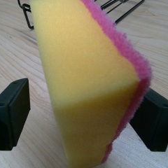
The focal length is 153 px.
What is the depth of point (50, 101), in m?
0.169
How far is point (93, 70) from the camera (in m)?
0.046
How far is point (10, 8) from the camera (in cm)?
32.6
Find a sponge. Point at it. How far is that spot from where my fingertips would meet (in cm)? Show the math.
Where the fingertips would meet: pixel (75, 92), depth ≈ 11.2 cm
Sponge: pixel (90, 78), depth ≈ 4.4 cm
Ahead = object depth - fingertip depth = 4.4 - 11.2 = -6.8 cm
Right of the fingertips ≈ -0.1 cm
Down from the fingertips ≈ -0.8 cm
Distance = sqrt(ahead^2 + right^2 + down^2) = sqrt((-6.8)^2 + (-0.1)^2 + (-0.8)^2) = 6.8 cm
